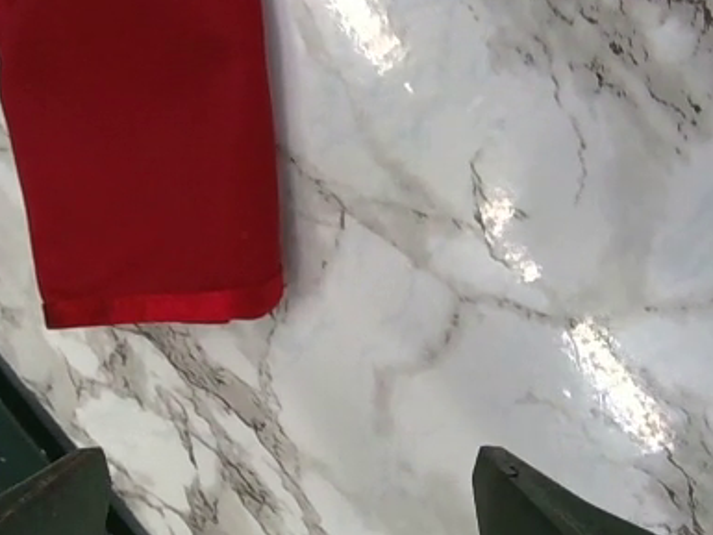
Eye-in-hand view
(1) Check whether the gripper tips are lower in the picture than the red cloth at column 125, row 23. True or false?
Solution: True.
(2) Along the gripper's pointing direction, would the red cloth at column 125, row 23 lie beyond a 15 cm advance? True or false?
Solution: False.
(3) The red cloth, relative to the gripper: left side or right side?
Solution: Left.
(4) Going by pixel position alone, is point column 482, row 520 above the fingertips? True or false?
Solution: False.
